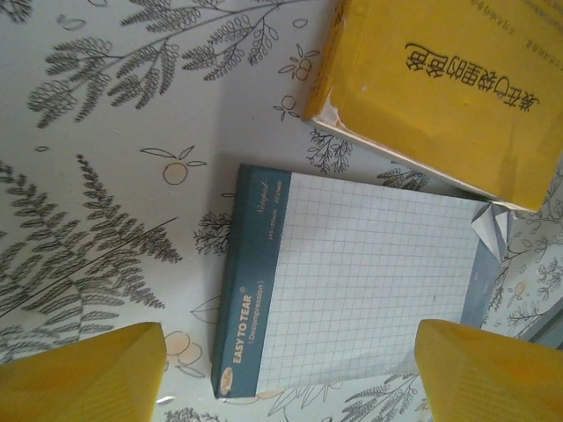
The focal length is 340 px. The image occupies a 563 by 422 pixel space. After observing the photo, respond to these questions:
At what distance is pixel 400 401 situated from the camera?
0.194m

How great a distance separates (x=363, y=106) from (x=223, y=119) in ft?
0.179

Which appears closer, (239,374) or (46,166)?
(46,166)

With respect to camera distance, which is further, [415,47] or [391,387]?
[391,387]

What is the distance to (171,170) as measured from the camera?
12.3cm

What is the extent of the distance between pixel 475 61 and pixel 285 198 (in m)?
0.108

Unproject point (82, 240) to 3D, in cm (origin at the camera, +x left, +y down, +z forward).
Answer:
(6.8, 1.0, 11.5)

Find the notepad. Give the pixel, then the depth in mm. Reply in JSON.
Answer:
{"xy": [352, 272], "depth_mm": 147}

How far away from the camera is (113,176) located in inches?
4.54

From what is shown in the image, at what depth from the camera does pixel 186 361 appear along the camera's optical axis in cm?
13.7

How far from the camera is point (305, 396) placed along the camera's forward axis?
6.50 inches

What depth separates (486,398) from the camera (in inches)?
2.51

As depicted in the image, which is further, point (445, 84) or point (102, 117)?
point (445, 84)

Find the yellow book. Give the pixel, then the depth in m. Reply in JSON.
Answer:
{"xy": [449, 87], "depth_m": 0.148}

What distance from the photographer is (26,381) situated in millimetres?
65

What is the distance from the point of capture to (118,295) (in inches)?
4.82

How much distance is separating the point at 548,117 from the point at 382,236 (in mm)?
115

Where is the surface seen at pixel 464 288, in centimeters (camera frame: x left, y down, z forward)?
(-9.4, 4.0, 17.8)

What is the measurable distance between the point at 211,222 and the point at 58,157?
0.178 feet
